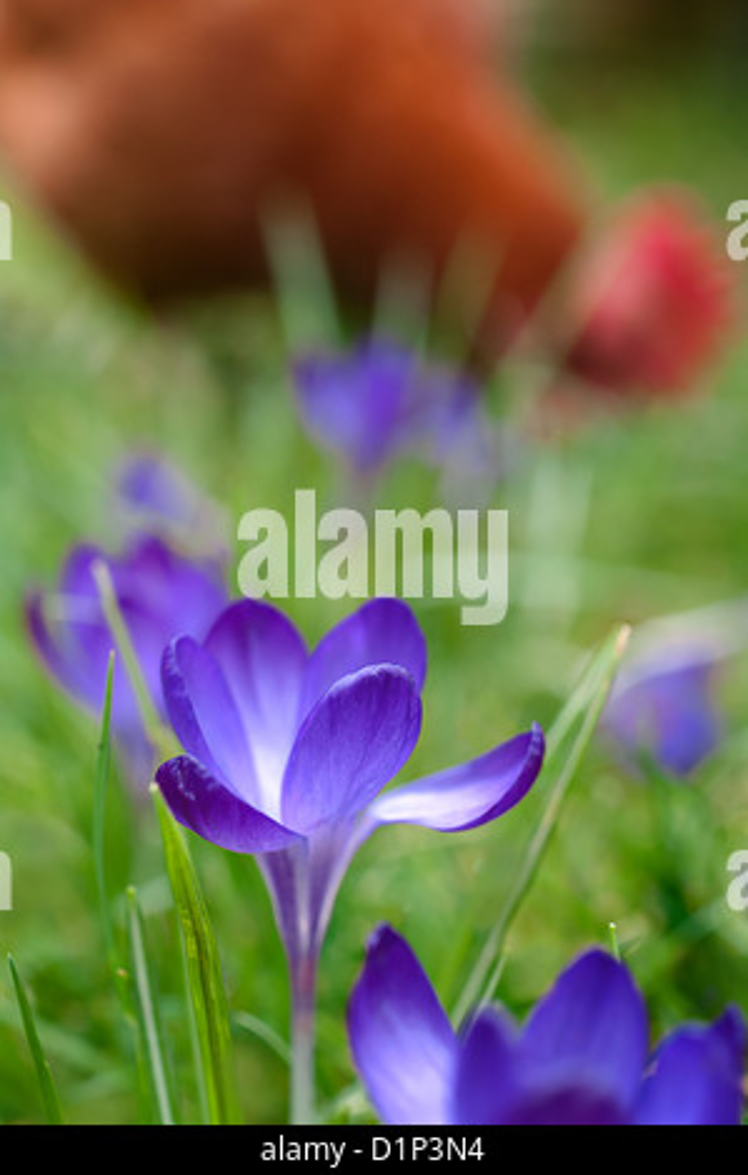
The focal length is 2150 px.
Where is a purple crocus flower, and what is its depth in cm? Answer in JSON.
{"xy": [316, 756], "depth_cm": 27.6}
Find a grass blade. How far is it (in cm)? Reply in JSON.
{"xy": [561, 783], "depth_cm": 33.0}
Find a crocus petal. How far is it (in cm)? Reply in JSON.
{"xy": [261, 683], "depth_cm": 30.5}
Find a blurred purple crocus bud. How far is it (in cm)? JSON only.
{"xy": [146, 618], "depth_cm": 37.2}
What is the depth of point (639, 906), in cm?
42.2
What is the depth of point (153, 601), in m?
0.380
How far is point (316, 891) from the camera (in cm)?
29.9
